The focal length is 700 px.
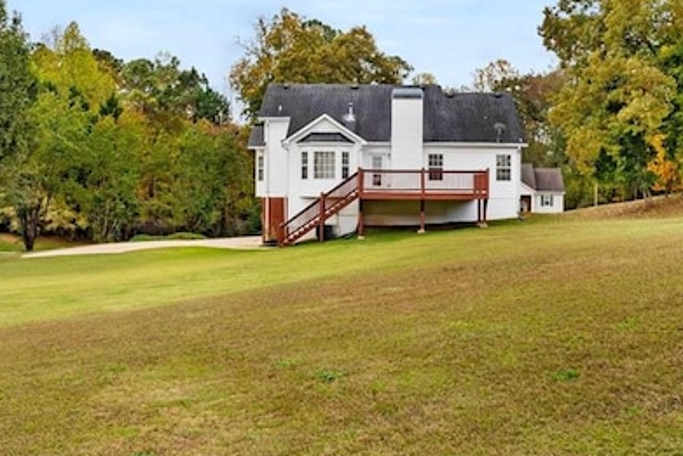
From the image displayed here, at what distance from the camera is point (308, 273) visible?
52.1ft

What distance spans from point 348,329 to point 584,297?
2.99 metres

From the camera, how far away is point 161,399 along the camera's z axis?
663 cm

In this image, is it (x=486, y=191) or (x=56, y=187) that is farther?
(x=56, y=187)

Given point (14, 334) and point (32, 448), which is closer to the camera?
point (32, 448)

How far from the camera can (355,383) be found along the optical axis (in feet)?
21.3

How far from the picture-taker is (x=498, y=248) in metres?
16.3

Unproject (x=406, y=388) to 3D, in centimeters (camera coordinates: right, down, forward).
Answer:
(58, 141, 624)

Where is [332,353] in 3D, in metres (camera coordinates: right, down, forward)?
(-0.08, 1.34, 7.60)

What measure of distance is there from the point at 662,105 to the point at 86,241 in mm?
36283

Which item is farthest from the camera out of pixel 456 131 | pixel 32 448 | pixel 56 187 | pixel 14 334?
pixel 56 187

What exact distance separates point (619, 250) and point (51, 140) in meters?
33.1

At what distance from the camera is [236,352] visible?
8158 millimetres

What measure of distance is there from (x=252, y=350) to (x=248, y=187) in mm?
38894

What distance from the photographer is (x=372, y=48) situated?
147ft

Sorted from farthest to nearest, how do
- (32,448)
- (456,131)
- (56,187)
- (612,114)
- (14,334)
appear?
(56,187) > (456,131) > (612,114) > (14,334) > (32,448)

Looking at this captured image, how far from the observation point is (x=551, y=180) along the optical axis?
2102 inches

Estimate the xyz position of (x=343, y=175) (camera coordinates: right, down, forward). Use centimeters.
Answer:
(10, -226, 2988)

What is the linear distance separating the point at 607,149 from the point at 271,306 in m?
18.9

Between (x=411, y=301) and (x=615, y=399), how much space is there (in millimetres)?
4807

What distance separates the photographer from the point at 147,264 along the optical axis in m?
23.3

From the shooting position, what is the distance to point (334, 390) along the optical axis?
6362 mm

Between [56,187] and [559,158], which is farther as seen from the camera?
[559,158]
